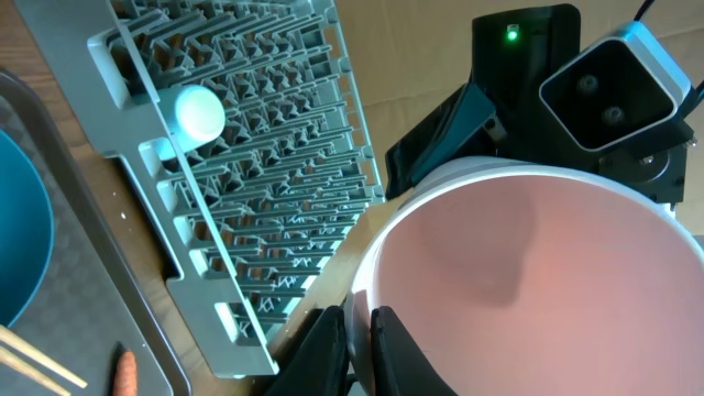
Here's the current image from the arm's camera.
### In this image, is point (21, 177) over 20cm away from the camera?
yes

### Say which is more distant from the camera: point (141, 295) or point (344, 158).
point (344, 158)

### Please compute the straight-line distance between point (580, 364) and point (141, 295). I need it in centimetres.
approximately 40.5cm

